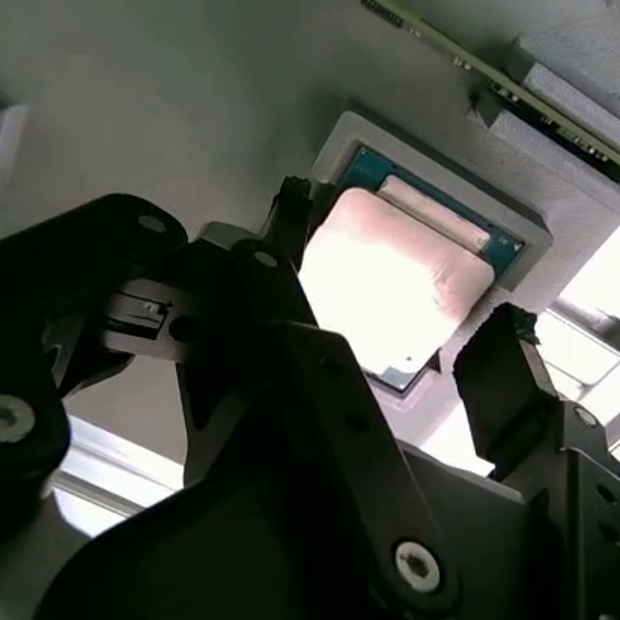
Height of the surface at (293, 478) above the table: 9.5 cm
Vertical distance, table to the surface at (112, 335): 6.3 cm
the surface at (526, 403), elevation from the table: 5.3 cm
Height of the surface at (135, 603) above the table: 11.6 cm
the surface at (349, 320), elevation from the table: 1.8 cm
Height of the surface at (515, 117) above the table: 2.7 cm
